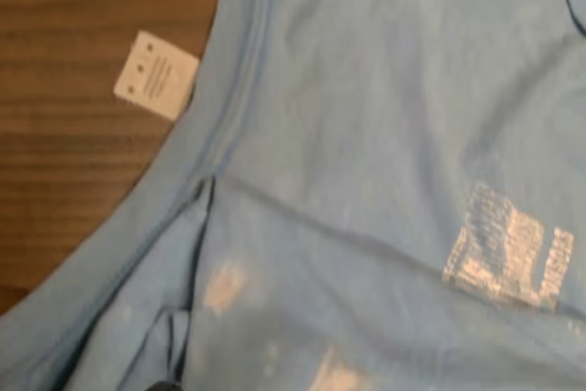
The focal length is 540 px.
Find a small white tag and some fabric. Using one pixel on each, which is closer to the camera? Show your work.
Small white tag: pixel (156, 79), depth ≈ 19.7 cm
Fabric: pixel (501, 187), depth ≈ 26.5 cm
Depths: 19.7 < 26.5
Answer: small white tag
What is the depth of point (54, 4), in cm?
18.4
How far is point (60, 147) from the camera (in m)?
0.18
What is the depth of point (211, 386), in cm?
19.8
